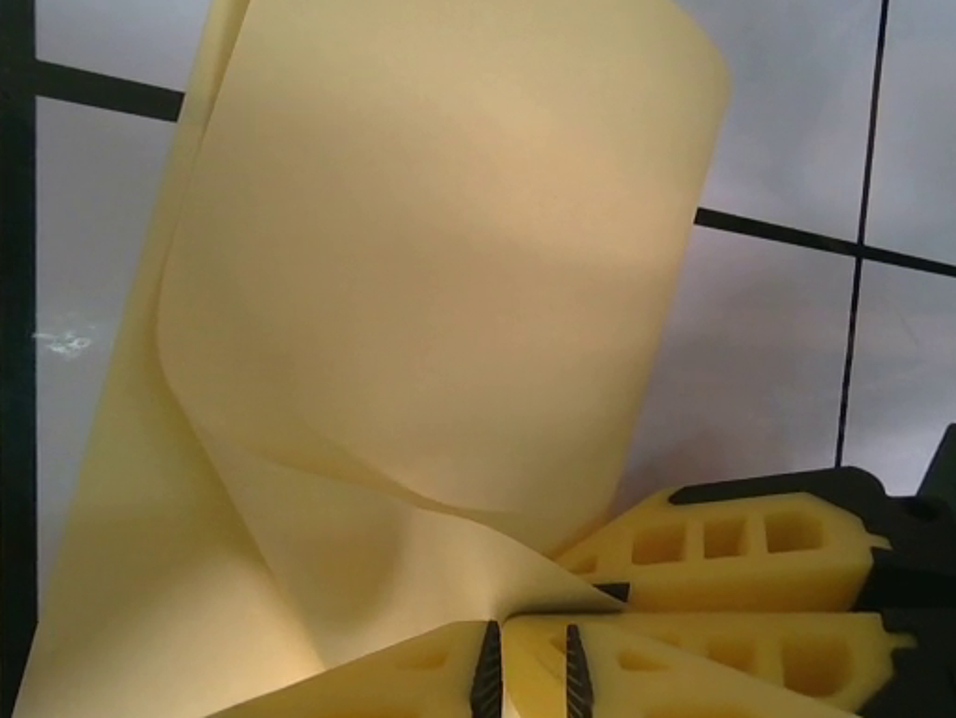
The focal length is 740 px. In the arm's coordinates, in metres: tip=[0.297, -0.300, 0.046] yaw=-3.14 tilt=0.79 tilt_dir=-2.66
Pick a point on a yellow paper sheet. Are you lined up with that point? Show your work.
Yellow paper sheet: pixel (442, 148)
Going straight down, the gripper lands at: (390, 576)
Gap right in the image ~ 0.012 m
Gap up in the image ~ 0.069 m
Image right, in the arm's axes = (cos(yaw), sin(yaw)) = (cos(-3.14), sin(-3.14)) = (-1.000, -0.002)
Image up, in the arm's axes = (-sin(yaw), cos(yaw)) = (0.002, -1.000)
Move = gap right * image right + gap up * image up = 0.012 * (-1.000, -0.002) + 0.069 * (0.002, -1.000) = (-0.012, -0.069) m
Target = tip + move = (0.297, -0.300) + (-0.012, -0.069) = (0.285, -0.369) m
Length of the move = sqrt((-0.012)**2 + (-0.069)**2) = 0.070 m
Lined up (within 0.02 m)? 0.070 >= 0.02, so no
